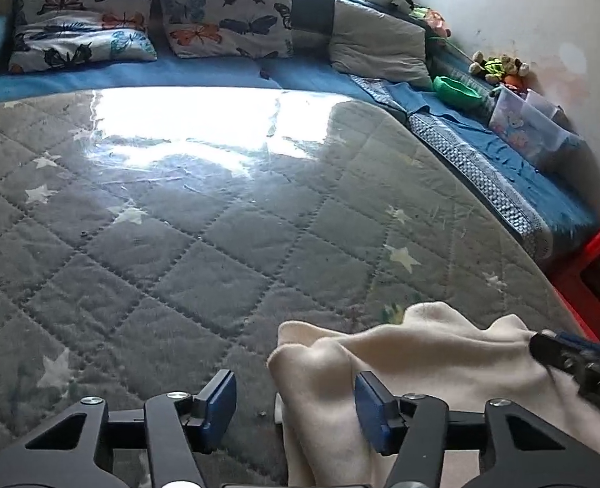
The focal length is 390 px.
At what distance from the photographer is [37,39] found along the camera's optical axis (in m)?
1.097

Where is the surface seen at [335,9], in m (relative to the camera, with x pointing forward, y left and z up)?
(1.783, -0.183, 1.237)

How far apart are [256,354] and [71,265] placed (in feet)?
0.392

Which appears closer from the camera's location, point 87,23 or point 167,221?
point 167,221

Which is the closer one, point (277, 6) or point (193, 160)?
point (193, 160)

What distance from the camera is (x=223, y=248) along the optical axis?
0.793 ft

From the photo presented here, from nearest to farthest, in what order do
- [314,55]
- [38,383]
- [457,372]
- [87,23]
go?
1. [38,383]
2. [457,372]
3. [87,23]
4. [314,55]

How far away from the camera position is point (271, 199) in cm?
29.0

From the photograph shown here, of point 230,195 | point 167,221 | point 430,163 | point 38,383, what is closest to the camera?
point 38,383

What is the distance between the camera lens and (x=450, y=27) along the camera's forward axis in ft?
7.135

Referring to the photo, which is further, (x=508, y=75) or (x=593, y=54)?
(x=508, y=75)

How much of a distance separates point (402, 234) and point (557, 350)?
0.496 feet

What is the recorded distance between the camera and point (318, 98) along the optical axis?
0.480m

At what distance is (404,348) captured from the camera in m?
0.192

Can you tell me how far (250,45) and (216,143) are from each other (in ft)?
5.001

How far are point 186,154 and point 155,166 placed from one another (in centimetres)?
3.3

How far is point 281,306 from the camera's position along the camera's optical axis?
0.220 metres

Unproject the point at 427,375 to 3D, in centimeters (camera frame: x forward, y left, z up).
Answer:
(18.7, -6.7, -6.7)

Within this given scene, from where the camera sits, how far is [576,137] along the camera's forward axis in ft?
4.746

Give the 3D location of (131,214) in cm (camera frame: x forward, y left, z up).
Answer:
(24.1, 11.1, 2.1)

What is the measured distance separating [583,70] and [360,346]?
2.097 m

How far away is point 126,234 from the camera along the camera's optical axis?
227mm

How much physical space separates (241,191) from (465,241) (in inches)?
7.79
